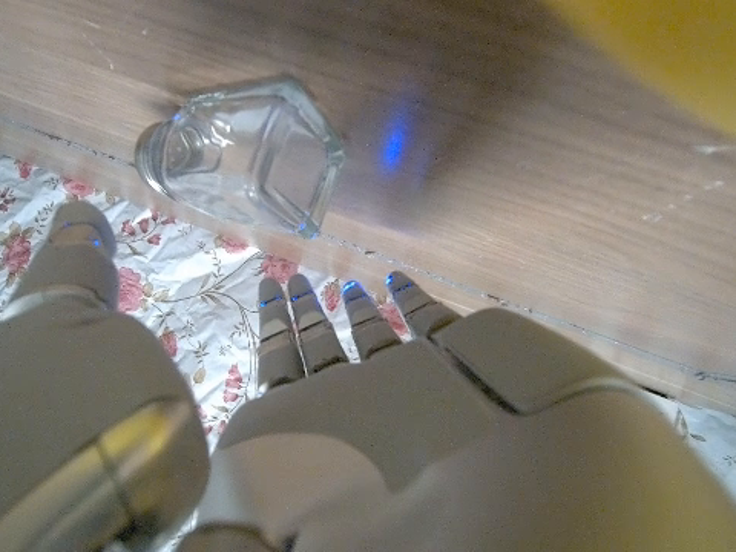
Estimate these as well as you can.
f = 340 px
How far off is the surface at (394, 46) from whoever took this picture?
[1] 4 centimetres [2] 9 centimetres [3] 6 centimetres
[2] 9 centimetres
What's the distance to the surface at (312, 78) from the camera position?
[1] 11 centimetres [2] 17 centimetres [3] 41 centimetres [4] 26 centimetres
[1] 11 centimetres
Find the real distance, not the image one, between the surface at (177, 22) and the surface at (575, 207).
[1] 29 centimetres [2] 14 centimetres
[2] 14 centimetres
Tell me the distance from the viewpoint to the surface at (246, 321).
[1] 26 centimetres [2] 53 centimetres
[2] 53 centimetres
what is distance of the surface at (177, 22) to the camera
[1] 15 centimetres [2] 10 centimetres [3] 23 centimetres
[2] 10 centimetres
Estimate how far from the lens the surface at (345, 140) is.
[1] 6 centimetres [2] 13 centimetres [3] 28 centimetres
[2] 13 centimetres
